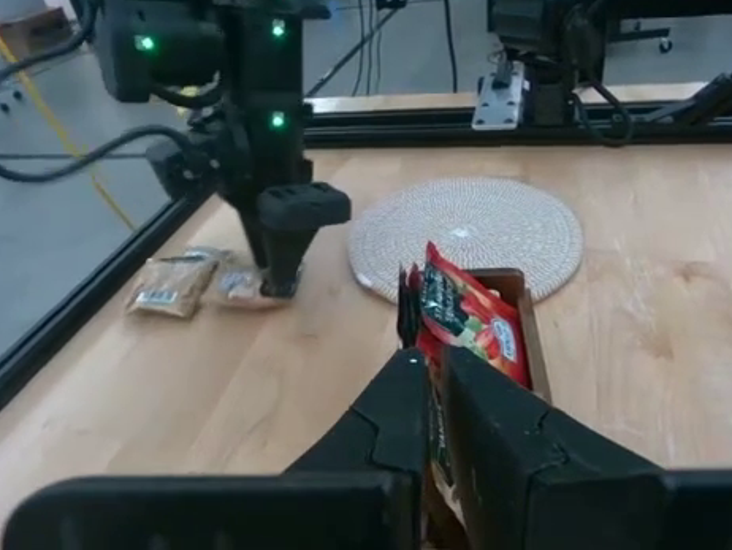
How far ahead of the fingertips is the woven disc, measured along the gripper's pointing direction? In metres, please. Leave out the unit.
0.340
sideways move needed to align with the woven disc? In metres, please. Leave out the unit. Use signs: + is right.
0.091
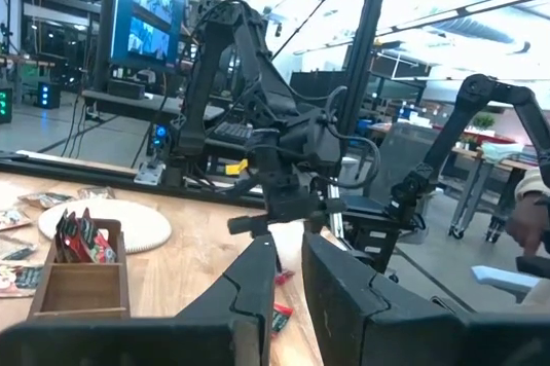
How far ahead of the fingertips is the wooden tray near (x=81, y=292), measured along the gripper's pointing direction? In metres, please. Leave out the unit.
0.191
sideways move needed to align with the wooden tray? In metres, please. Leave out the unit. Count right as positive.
-0.193
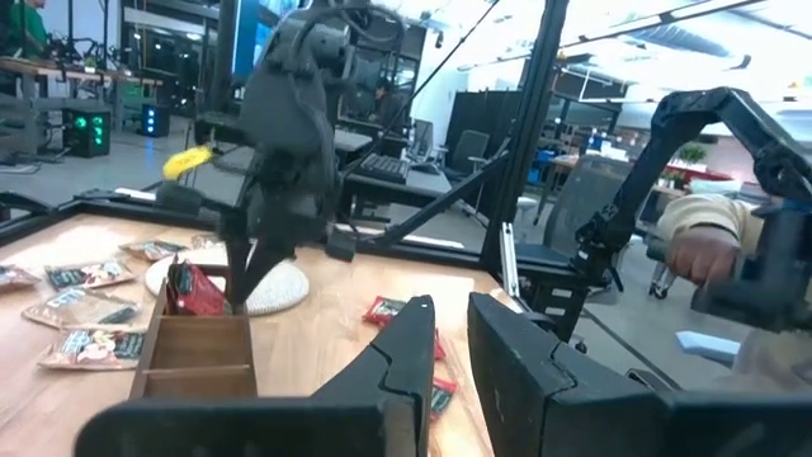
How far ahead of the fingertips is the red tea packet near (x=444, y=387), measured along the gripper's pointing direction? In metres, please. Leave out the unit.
0.243
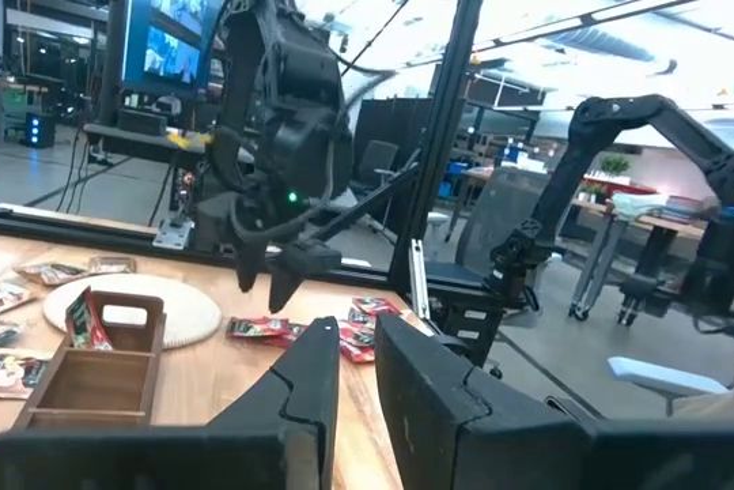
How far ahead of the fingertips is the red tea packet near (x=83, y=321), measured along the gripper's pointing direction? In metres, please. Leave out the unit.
0.251
